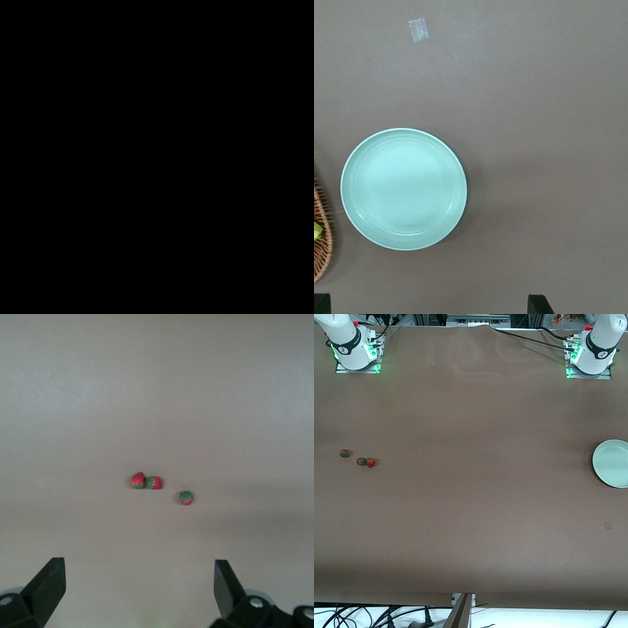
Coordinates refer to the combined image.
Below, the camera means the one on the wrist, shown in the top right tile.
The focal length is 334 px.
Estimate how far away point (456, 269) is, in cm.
57.5
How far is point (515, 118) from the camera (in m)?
0.521
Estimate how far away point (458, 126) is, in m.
0.523
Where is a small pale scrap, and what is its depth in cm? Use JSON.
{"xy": [419, 30], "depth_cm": 49.3}
